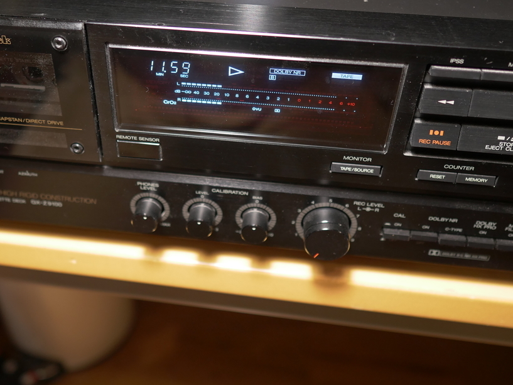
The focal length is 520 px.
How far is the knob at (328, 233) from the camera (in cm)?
29.2
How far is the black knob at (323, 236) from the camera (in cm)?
29.2
